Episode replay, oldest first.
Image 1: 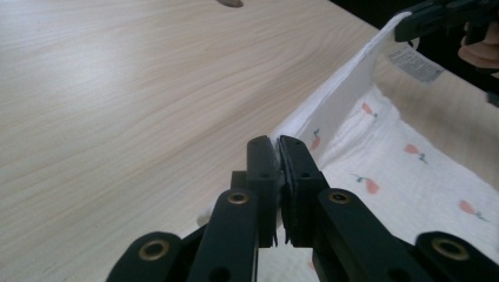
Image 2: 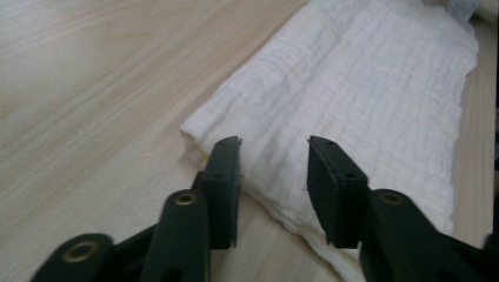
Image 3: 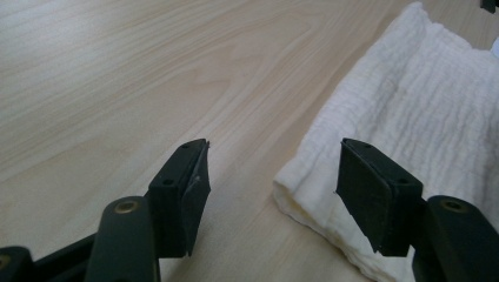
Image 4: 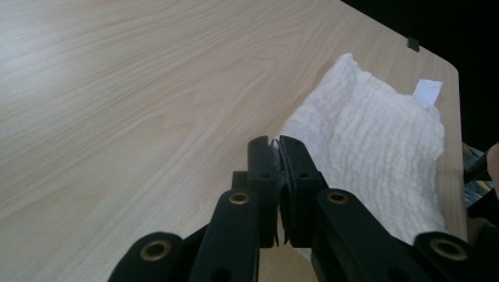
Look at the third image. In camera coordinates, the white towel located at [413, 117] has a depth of 0.205 m.
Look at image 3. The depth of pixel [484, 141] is 0.210 m.
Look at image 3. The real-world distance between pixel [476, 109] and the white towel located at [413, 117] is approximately 0.072 m.
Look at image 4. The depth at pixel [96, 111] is 0.184 m.
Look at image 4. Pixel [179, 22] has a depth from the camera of 0.280 m.
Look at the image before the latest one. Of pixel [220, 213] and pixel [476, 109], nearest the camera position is pixel [220, 213].
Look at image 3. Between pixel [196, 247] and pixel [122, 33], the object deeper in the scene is pixel [122, 33].
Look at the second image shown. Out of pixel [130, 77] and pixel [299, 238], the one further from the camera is pixel [130, 77].
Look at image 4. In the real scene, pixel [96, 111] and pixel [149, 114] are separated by 0.037 m, point to point.
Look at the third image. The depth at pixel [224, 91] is 0.175 m.
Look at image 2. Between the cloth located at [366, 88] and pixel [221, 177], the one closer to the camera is pixel [221, 177].
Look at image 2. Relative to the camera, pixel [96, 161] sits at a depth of 0.115 m.
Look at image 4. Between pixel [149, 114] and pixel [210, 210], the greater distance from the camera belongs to pixel [149, 114].
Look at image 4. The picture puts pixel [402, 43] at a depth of 0.429 m.
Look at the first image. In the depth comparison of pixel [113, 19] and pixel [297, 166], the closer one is pixel [297, 166].
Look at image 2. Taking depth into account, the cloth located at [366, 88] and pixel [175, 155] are 0.134 m apart.
